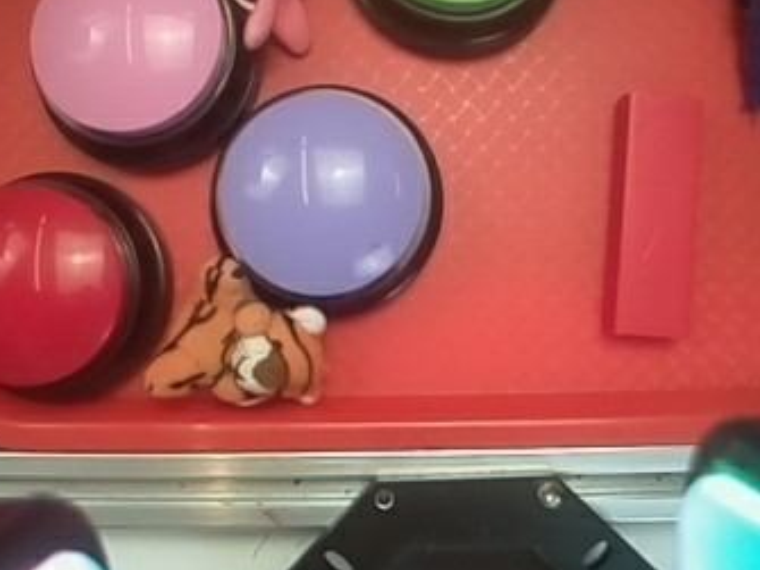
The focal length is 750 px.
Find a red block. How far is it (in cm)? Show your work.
Location: (659, 126)
Edges: (646, 337), (660, 97)
Apparent size = √((660 − 646)² + (337 − 97)²) = 240 px
Real size ≈ 9.0 cm
Distance from the camera = focal length × real size / apparent size = 750 × 9.0 / 240 = 28.1 cm
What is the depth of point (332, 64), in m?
0.293
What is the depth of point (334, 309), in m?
0.276
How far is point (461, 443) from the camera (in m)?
0.279
